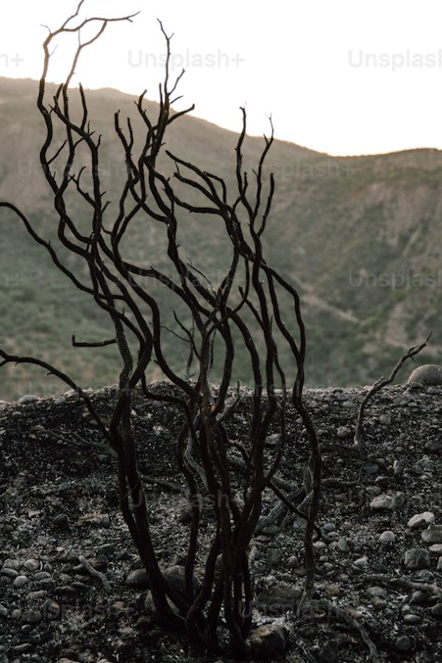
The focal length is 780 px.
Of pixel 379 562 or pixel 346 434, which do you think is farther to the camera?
pixel 346 434

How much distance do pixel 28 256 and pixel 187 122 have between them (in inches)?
724

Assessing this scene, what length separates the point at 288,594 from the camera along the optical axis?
3160 millimetres

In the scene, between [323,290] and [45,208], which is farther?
[45,208]

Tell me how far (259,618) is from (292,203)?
1426 inches

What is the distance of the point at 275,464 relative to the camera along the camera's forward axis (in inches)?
108

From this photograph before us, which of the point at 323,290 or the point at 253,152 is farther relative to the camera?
the point at 253,152

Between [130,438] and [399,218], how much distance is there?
107 feet

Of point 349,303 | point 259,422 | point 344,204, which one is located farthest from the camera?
point 344,204

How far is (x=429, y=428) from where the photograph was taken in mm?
4594

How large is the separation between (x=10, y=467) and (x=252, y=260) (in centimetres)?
230

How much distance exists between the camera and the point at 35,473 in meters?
4.13

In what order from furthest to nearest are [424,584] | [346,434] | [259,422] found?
[346,434] → [424,584] → [259,422]

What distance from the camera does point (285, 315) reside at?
26.1 metres

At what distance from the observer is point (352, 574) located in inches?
130

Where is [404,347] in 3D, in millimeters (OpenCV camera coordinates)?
(5918, 419, 25454)

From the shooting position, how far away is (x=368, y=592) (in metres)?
3.16

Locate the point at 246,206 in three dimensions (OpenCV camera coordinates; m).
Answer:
(0.08, -0.38, 2.29)

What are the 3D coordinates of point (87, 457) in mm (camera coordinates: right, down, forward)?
(-698, 640, 4275)

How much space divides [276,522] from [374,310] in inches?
986

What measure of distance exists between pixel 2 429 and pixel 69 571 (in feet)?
4.53

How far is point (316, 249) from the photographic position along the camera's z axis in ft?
112

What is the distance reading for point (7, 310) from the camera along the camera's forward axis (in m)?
24.1
